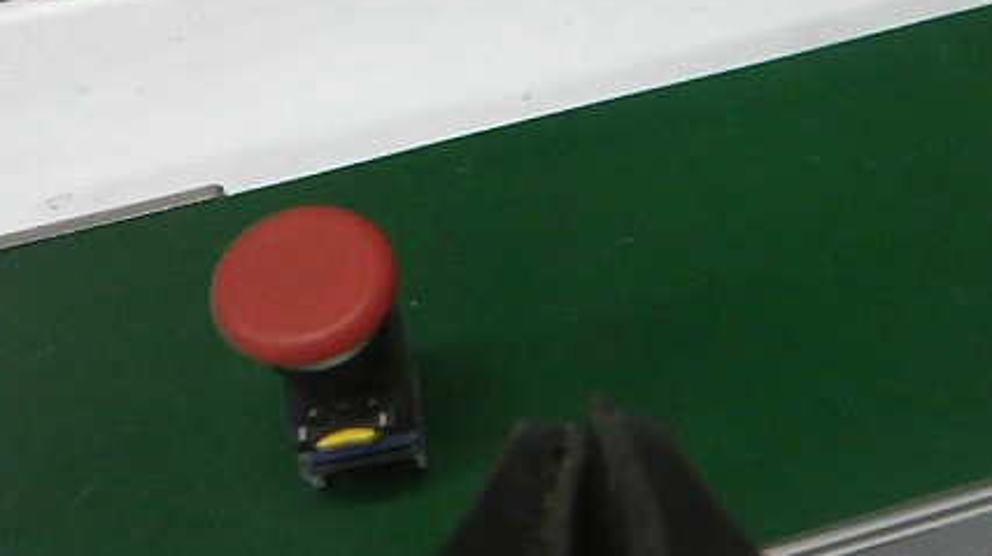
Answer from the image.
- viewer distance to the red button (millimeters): 234
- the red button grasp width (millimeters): 37
